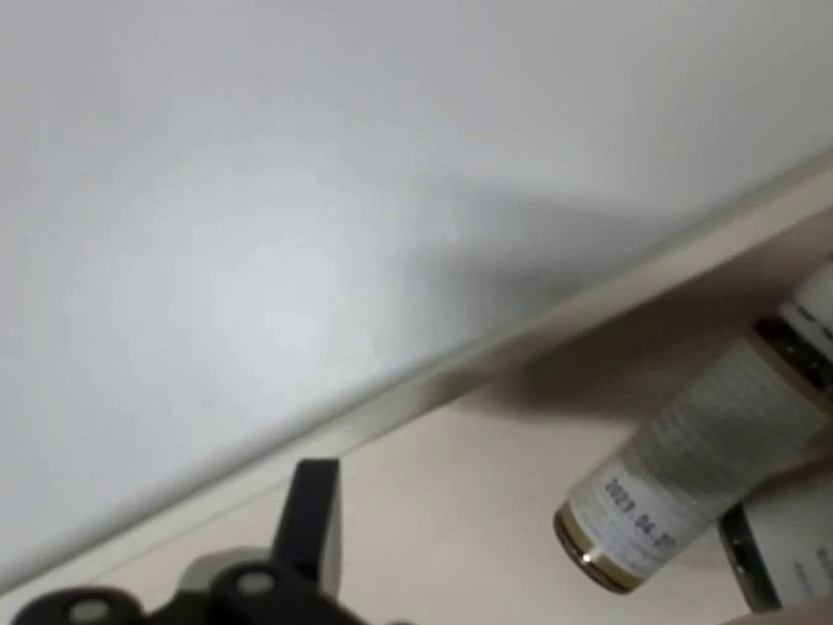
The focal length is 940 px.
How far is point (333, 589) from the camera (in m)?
0.139
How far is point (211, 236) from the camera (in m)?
0.217
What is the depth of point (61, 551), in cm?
24.9
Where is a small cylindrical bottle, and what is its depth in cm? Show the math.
Location: (711, 458)
Endpoints: (701, 371), (789, 467)
Apparent size = √((789 − 701)² + (467 − 371)²) = 130 px
Physical size ≈ 2.6 cm
Distance from the camera = focal length × physical size ÷ apparent size = 940 × 2.6 ÷ 130 = 18.8 cm
